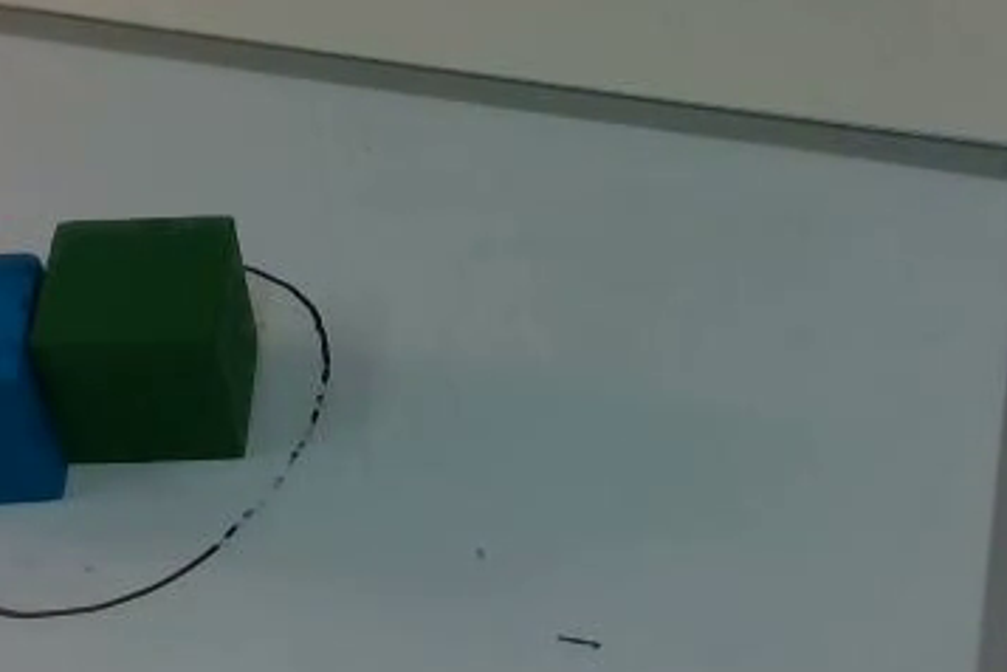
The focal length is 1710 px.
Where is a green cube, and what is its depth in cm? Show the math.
Position in the image: (145, 340)
Edges: (140, 218), (149, 461)
Apparent size = sqrt((149 - 140)**2 + (461 - 218)**2) = 243 px
Actual size ~ 6.7 cm
Distance = focal length * actual size / apparent size = 1710 * 6.7 / 243 = 47.1 cm
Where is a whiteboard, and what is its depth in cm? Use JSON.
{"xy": [672, 472], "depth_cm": 48.2}
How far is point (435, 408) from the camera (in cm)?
49.9
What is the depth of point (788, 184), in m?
0.56
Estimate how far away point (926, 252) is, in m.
0.54
